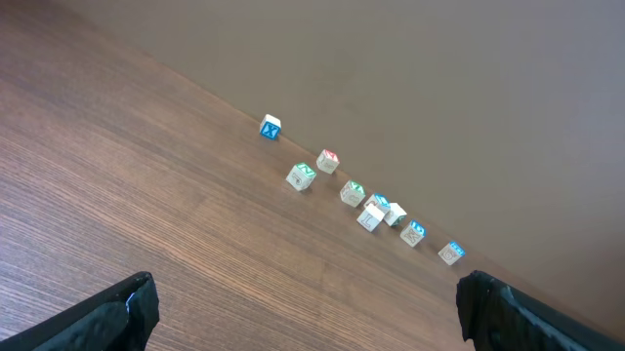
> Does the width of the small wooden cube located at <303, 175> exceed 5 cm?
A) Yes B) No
B
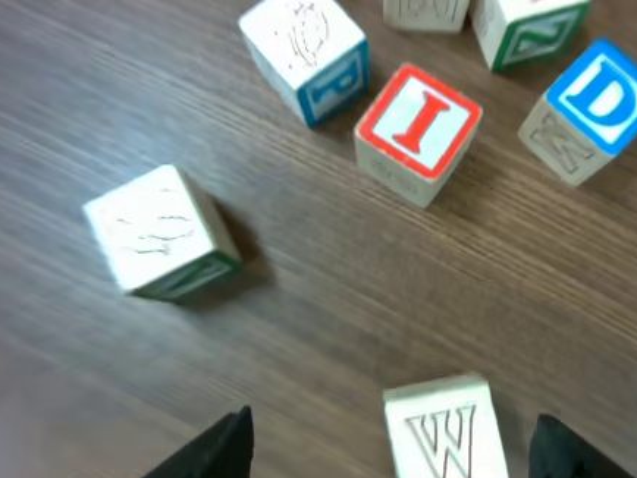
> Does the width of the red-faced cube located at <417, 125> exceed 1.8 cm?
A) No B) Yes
B
